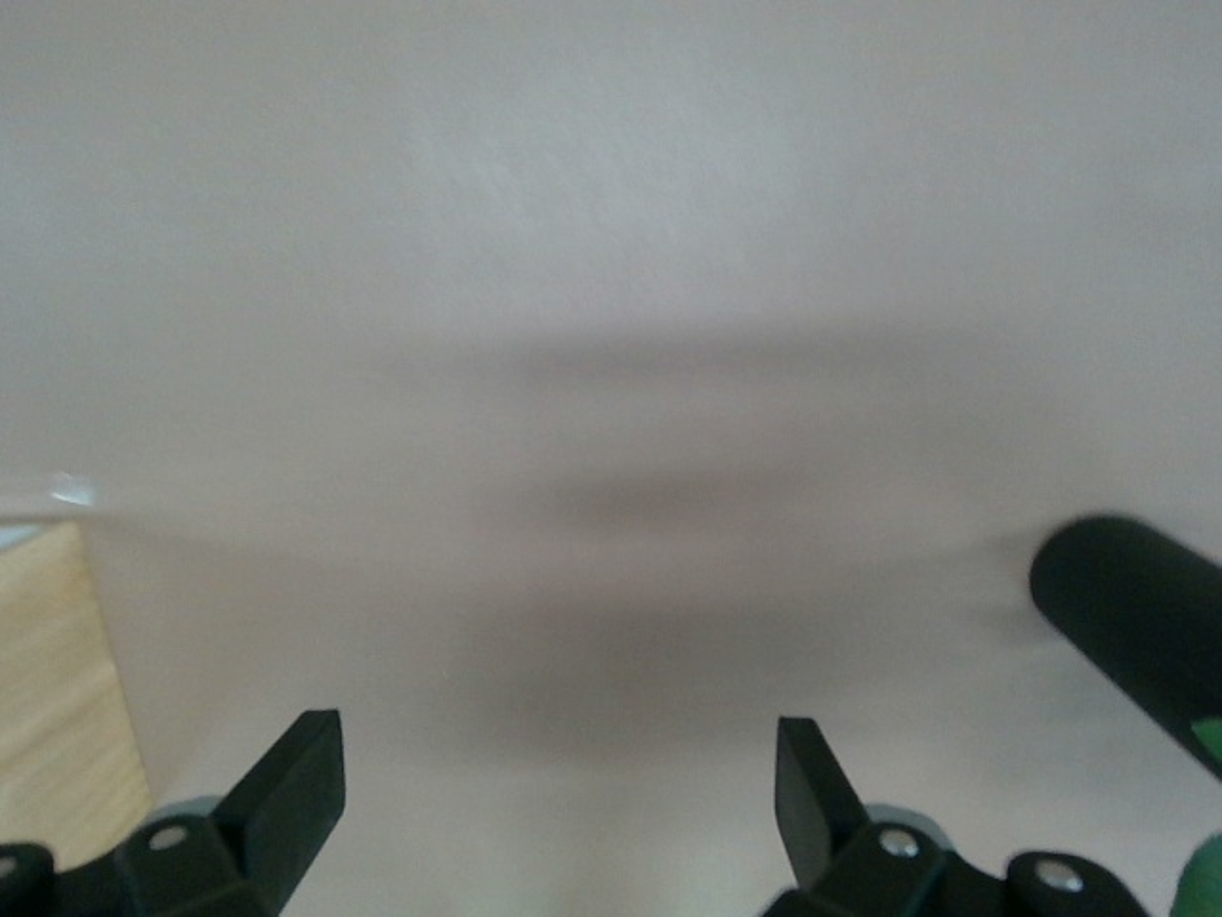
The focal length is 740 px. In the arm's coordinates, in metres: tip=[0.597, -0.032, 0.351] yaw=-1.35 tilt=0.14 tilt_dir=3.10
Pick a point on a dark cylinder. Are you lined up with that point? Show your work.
Dark cylinder: pixel (1127, 623)
Going straight down, the gripper lands at: (612, 421)
Error right in the picture ≈ 0.306 m
Error up in the picture ≈ -0.107 m
Picture right, in the arm's axes = (cos(yaw), sin(yaw)) = (cos(-1.35), sin(-1.35)) = (0.219, -0.976)
Picture up, in the arm's axes = (-sin(yaw), cos(yaw)) = (0.976, 0.219)
Move = error right × picture right + error up × picture up = 0.306 × (0.219, -0.976) + (-0.107) × (0.976, 0.219) = (-0.037, -0.322) m
Goal = tip + move = (0.597, -0.032) + (-0.037, -0.322) = (0.560, -0.354) m
Length of the move = √((-0.037)² + (-0.322)²) = 0.324 m
Lined up (within 0.02 m)? 0.324 ≥ 0.02, so no
